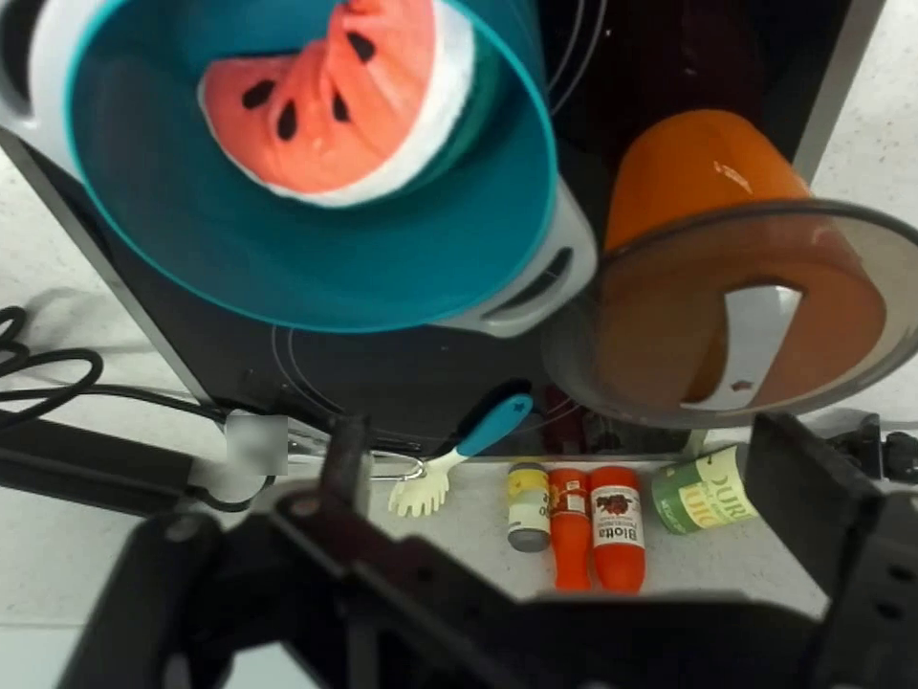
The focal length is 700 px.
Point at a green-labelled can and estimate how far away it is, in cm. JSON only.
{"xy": [704, 494], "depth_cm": 41.8}
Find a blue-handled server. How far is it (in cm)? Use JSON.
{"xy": [499, 426], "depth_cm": 40.2}
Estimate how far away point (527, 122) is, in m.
0.172
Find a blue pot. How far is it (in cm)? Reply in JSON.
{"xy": [312, 257], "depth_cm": 22.3}
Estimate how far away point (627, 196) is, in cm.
22.8
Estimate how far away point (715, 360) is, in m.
0.206
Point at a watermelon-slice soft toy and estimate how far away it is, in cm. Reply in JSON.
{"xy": [341, 106], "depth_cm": 18.7}
